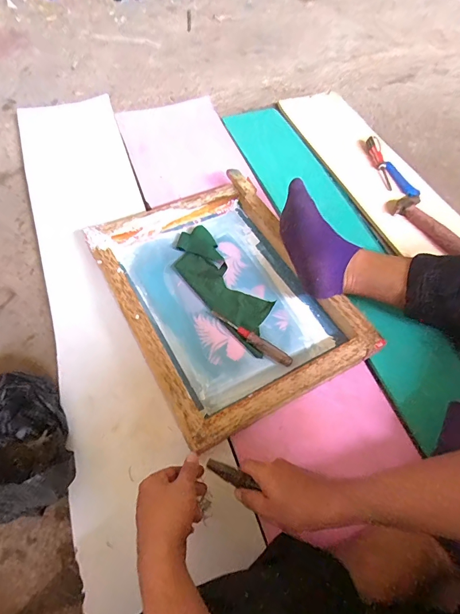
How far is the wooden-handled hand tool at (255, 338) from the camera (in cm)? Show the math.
Opposite edges: (212, 313), (290, 364)
Real size across the line of sight ≈ 17.0 cm
Size in pixels = √((290 - 212)² + (364 - 313)²) = 93 px
Focal length ≈ 380 px
Distance = focal length × real size / size in pixels = 380 × 17.0 / 93 = 69.5 cm
